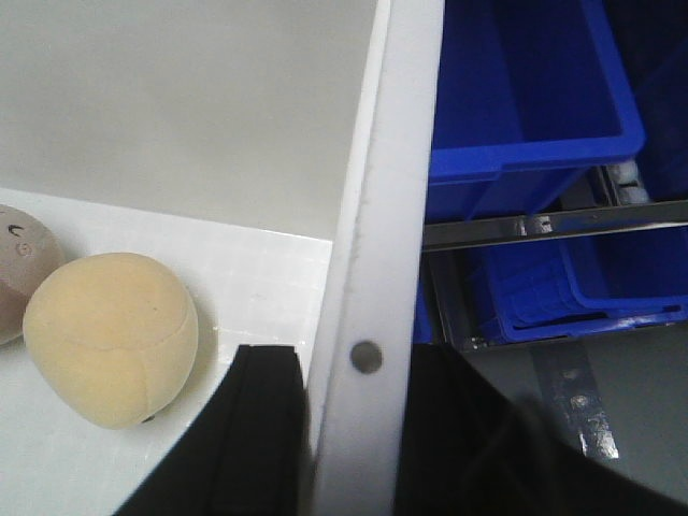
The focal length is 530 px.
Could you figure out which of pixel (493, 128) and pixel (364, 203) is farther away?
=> pixel (493, 128)
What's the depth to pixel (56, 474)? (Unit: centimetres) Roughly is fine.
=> about 30 cm
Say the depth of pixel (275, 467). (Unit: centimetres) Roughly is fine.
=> about 7 cm
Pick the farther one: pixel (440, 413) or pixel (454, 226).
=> pixel (454, 226)
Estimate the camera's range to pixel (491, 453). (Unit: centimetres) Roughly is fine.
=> about 7 cm
